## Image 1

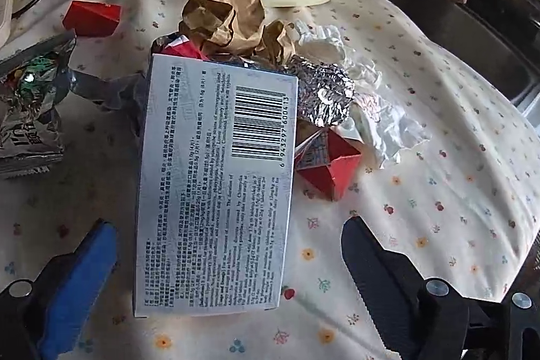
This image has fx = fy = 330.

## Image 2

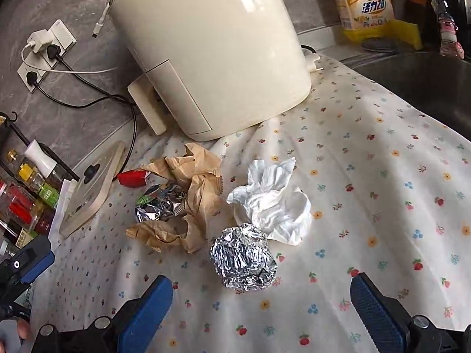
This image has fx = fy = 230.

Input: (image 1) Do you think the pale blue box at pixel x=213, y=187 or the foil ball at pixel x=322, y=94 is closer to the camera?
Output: the pale blue box
